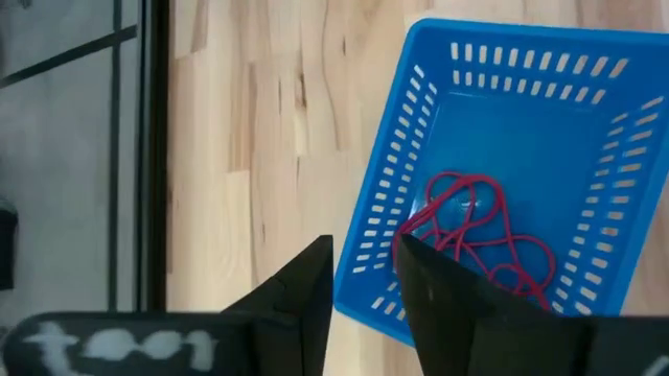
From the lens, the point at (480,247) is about 20 centimeters away.
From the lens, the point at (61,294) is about 180 centimeters away.
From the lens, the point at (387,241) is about 21 centimeters away.
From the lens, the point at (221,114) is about 29 centimeters away.
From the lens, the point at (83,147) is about 179 centimeters away.
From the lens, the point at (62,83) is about 191 centimeters away.
